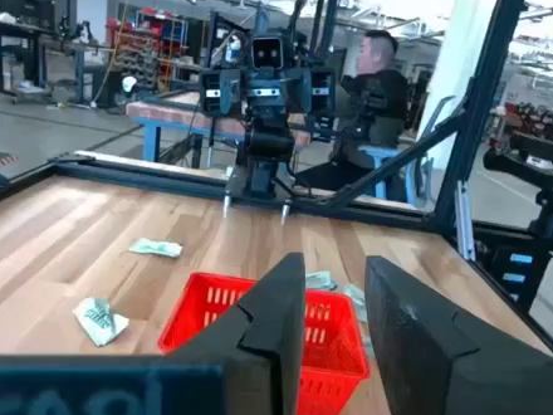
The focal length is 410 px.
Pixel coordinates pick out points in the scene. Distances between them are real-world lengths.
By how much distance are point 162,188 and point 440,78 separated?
340.2 centimetres

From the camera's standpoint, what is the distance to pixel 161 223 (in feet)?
2.051

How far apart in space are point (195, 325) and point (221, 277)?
0.159 feet

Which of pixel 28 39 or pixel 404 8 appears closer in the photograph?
pixel 404 8

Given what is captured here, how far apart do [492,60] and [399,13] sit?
11.598 ft

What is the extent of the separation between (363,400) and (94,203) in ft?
1.674

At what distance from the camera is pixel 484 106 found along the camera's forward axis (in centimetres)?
69.2

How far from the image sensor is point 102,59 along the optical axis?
4.167 m

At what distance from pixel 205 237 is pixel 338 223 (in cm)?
26.1

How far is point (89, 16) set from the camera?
13.417 feet

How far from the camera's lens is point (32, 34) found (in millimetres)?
4039

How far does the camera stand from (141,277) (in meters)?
0.476

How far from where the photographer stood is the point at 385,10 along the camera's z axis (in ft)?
12.336

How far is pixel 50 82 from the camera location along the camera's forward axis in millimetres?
4225

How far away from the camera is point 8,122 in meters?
3.561

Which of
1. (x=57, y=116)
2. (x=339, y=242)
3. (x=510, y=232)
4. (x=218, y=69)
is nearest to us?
(x=218, y=69)

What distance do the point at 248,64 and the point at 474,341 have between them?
584 millimetres

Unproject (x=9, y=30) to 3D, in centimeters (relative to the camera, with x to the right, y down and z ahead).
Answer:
(-254.4, -168.8, 402.0)

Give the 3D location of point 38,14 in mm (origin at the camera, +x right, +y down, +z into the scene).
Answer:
(-2299, -1869, 4056)

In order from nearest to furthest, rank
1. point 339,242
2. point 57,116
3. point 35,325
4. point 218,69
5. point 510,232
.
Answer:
point 35,325, point 218,69, point 339,242, point 510,232, point 57,116

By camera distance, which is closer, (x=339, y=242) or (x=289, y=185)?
(x=339, y=242)

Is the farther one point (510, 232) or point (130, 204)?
point (510, 232)

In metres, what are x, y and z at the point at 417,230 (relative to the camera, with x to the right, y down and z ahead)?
(0.274, 0.045, 0.772)
